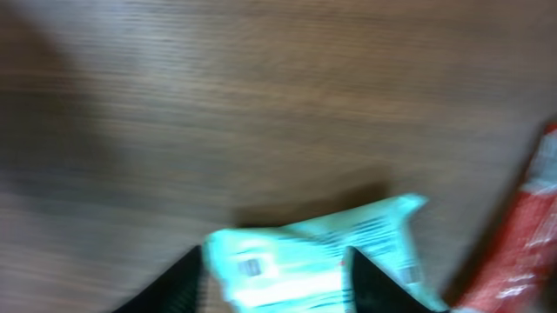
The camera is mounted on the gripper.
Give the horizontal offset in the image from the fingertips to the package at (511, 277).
right: 146 millimeters
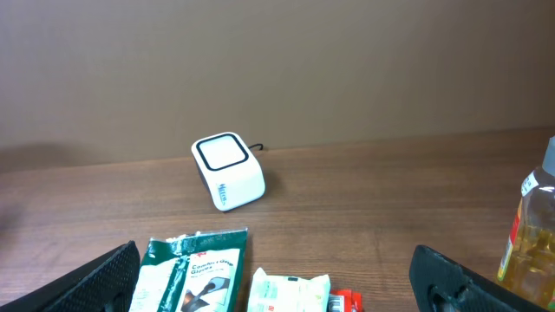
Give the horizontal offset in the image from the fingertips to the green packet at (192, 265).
left: 98 millimeters
